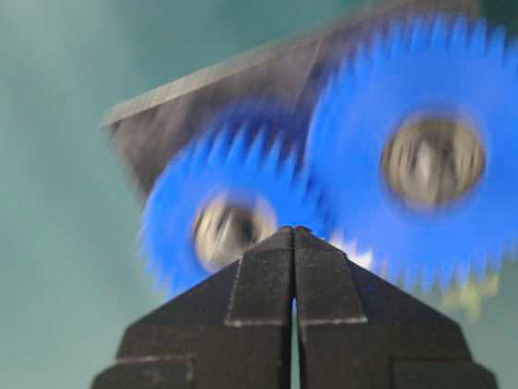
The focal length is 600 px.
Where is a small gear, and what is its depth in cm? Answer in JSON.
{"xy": [227, 192], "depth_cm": 19.9}
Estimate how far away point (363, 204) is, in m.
0.201
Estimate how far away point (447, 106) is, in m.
0.189
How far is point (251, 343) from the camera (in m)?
0.088
